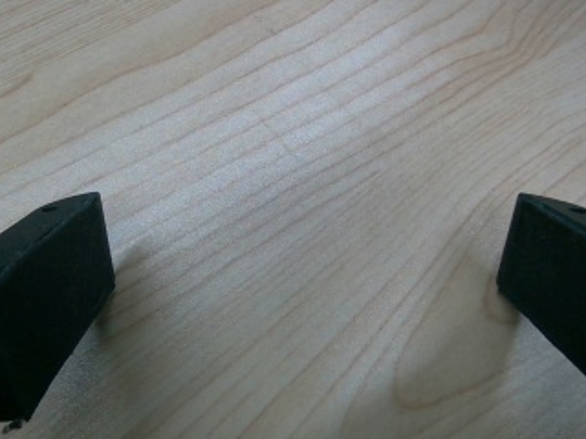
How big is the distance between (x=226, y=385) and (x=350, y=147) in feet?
0.223

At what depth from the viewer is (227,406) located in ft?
0.277

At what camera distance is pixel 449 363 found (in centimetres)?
9.1

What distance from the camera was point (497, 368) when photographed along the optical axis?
91 millimetres

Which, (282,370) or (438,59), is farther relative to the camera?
(438,59)

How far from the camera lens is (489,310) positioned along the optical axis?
0.313ft

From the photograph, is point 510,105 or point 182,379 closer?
point 182,379

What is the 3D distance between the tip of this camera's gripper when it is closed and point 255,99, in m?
0.044

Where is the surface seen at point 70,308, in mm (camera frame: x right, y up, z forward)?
(-39, -16, 67)

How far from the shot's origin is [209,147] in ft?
0.352

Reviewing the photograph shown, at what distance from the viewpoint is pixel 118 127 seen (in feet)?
0.355

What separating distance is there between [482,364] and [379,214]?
0.136ft

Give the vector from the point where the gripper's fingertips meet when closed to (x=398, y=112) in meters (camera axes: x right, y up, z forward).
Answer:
(0.025, 0.037, 0.002)

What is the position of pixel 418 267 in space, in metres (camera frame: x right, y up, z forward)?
(0.030, -0.012, 0.098)

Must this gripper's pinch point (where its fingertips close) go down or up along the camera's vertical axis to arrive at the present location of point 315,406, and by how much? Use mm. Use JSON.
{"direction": "down", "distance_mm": 34}

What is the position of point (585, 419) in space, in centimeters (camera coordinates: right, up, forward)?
(6.3, -4.3, 8.8)

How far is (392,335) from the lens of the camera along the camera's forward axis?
0.302 feet

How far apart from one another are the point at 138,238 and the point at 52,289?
0.113 ft

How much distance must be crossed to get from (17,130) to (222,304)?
0.076 m

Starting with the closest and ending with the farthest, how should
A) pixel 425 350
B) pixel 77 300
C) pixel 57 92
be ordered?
pixel 77 300 < pixel 425 350 < pixel 57 92

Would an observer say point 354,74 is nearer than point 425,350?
No

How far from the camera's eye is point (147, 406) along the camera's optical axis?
83 mm

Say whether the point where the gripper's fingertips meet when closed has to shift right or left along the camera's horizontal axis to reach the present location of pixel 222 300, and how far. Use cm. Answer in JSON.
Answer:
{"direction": "left", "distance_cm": 2.2}

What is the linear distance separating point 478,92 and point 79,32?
0.124 meters

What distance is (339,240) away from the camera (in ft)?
0.327

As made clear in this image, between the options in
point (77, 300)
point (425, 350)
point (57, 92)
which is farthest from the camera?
point (57, 92)

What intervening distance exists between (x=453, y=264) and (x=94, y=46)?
4.77 inches
